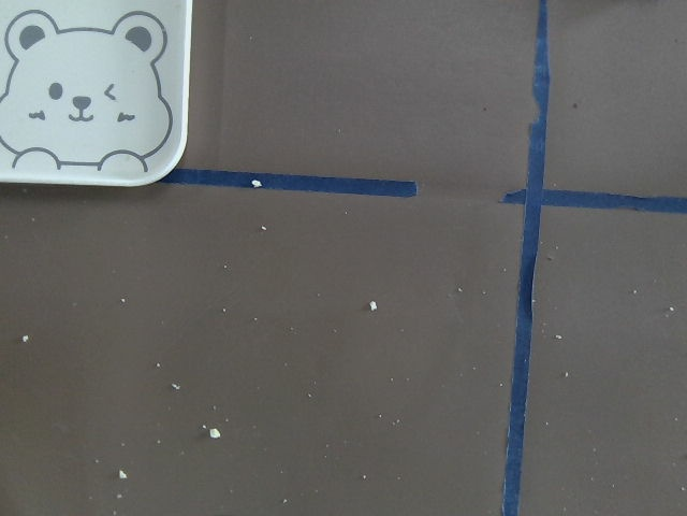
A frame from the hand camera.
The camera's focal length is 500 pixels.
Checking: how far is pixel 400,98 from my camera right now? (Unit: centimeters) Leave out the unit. 30.9
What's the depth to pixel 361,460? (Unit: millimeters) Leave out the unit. 311
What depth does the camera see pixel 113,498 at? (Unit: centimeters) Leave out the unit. 31.7
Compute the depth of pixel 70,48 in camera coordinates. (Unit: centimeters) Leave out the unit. 31.6
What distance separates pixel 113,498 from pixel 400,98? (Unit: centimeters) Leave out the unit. 31.3
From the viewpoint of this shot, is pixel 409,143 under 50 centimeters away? yes
